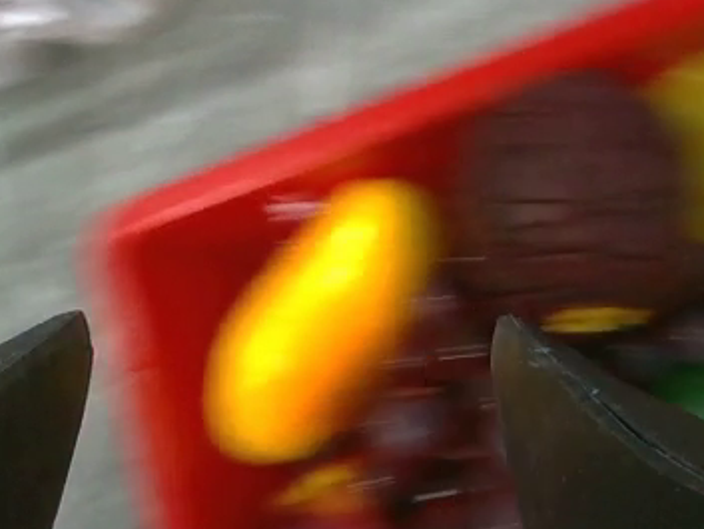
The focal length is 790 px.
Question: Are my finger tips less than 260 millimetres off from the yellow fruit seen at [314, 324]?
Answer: yes

